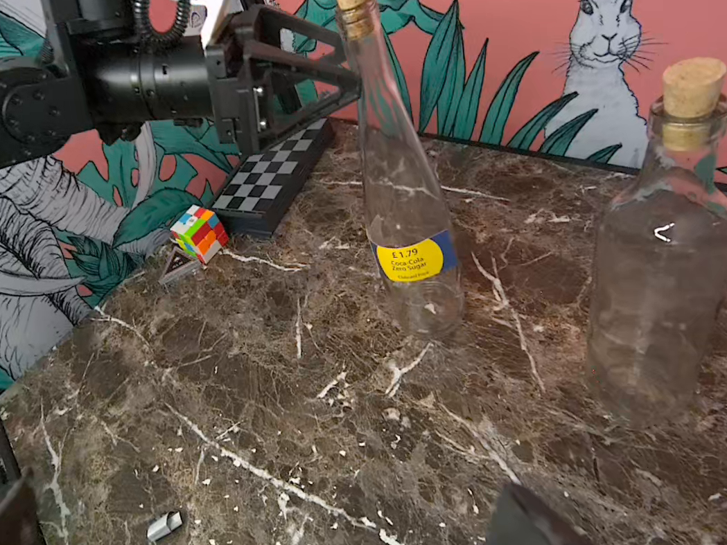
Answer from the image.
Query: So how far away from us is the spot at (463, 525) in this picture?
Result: I'd estimate 411mm.
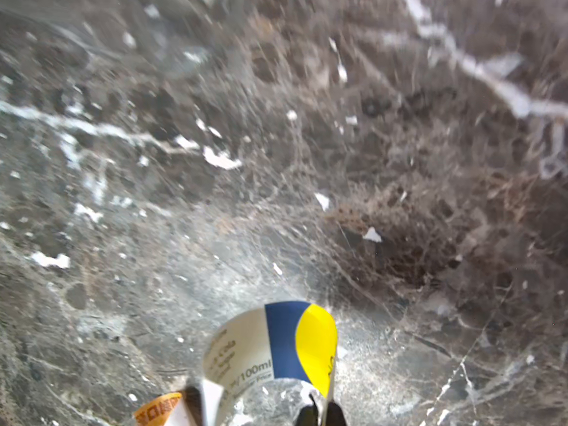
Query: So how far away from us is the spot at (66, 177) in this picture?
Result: I'd estimate 214mm.
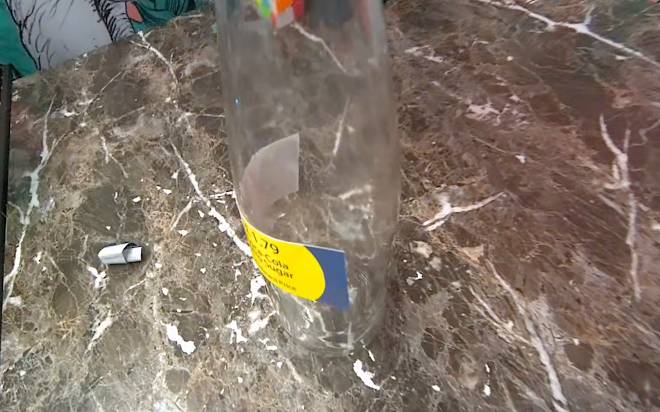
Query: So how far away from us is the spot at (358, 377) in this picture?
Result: I'd estimate 255mm.
